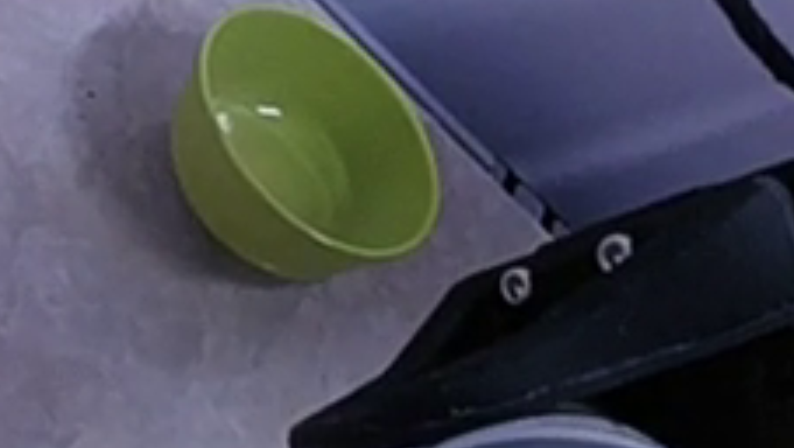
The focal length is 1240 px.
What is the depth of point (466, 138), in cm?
68.4
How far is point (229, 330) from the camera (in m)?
0.434
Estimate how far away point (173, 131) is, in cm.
47.1
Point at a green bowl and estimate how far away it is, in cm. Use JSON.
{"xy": [299, 148], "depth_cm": 50.0}
